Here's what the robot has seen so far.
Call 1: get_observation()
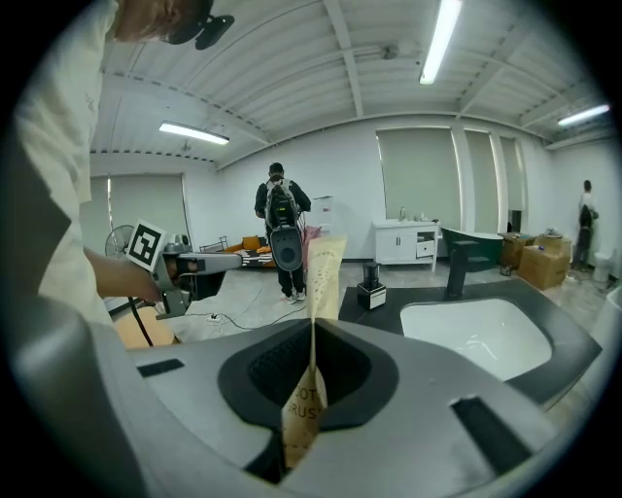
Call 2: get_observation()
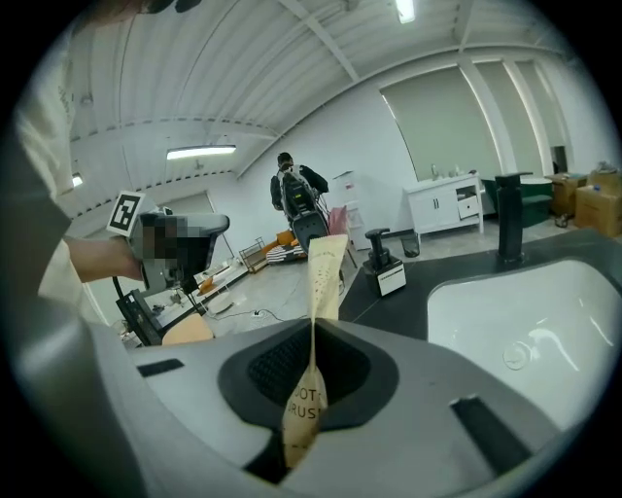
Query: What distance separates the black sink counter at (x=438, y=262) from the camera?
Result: 0.31 m
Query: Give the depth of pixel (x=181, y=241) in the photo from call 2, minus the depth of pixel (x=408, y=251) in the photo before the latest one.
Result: -1.86 m
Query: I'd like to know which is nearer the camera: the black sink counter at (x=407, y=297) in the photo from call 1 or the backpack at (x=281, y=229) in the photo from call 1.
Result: The black sink counter
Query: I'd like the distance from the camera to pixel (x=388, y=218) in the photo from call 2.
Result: 2.39 m
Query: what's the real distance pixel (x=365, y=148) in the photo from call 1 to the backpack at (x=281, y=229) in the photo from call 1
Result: 2.26 m
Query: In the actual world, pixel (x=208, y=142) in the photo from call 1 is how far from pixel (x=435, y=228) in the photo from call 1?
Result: 4.57 m
